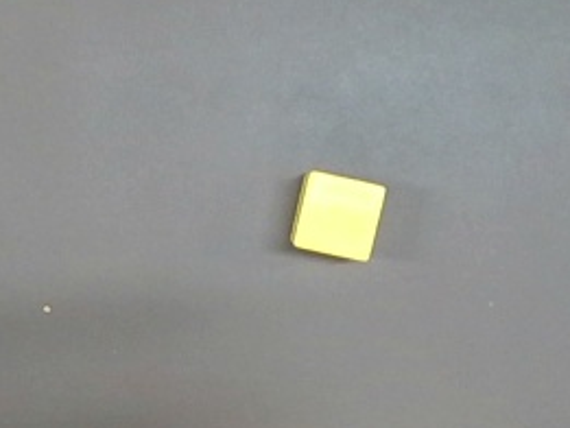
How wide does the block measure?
5.8 centimetres
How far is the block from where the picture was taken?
54.9 centimetres
